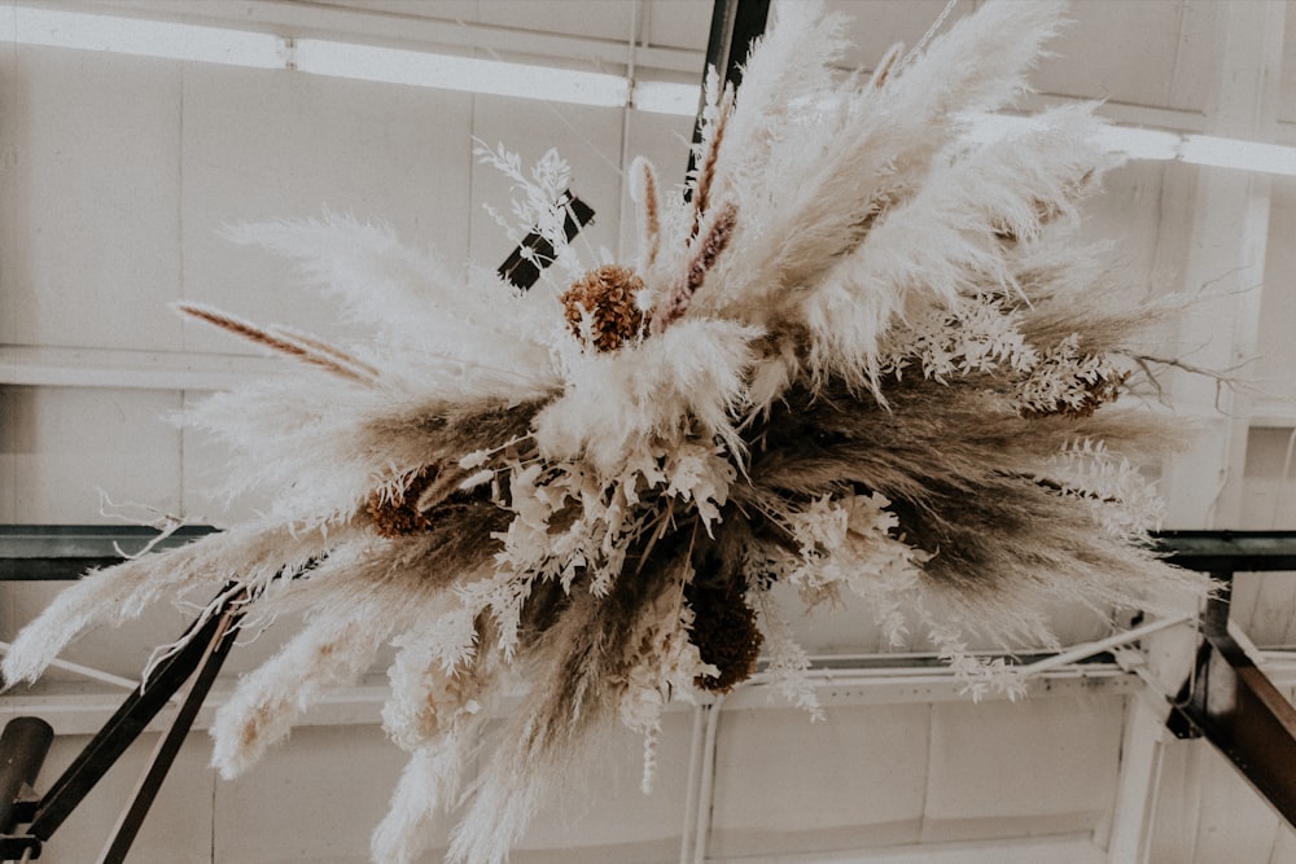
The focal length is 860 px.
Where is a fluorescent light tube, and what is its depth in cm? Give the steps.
Location: (460, 73)
Edges: (294, 55), (629, 93)
Apparent size = sqrt((629 - 294)^2 + (93 - 55)^2) = 337 px
Real size ≈ 120.5 cm
Distance = focal length * real size / apparent size = 860 * 120.5 / 337 = 307.5 cm
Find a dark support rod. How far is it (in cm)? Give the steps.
Location: (118, 732)
Edges: (30, 833), (219, 618)
Apparent size = sqrt((219 - 30)^2 + (833 - 618)^2) = 286 px
Real size ≈ 65.6 cm
Distance = focal length * real size / apparent size = 860 * 65.6 / 286 = 197.3 cm
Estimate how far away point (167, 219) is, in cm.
348.1
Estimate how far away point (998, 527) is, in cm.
111.6
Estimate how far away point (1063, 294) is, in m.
1.091
